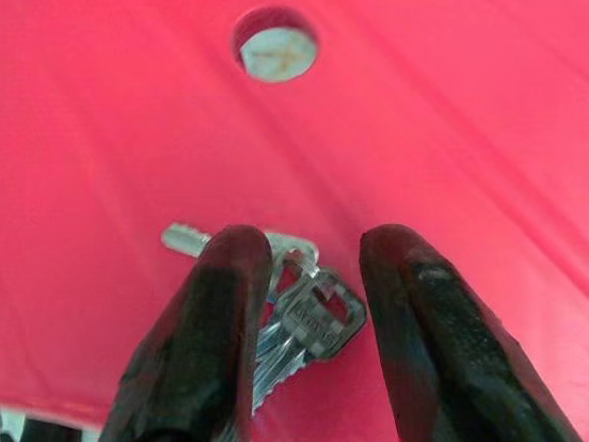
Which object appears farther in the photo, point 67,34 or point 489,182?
point 67,34

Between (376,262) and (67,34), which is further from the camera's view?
(67,34)

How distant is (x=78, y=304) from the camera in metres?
0.121

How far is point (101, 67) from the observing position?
5.96 inches

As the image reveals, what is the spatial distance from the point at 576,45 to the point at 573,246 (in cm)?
6.4

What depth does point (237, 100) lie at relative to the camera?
0.457 ft

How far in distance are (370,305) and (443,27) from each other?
9.6cm

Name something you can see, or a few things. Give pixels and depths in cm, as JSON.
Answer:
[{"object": "keys", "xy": [305, 312], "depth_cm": 10.8}]

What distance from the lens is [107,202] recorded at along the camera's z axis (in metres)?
0.132

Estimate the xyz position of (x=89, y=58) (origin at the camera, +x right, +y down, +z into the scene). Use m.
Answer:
(-0.075, -0.059, 0.153)

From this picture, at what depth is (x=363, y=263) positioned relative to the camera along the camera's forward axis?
10.2 centimetres

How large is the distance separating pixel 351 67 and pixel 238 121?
1.58 inches

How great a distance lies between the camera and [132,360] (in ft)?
0.209

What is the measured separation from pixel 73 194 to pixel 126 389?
3.62 inches

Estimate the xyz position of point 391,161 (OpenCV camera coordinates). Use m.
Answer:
(0.028, -0.017, 0.123)

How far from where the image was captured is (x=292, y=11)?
0.485ft

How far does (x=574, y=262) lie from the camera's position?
0.108 metres

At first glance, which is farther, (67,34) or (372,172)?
(67,34)
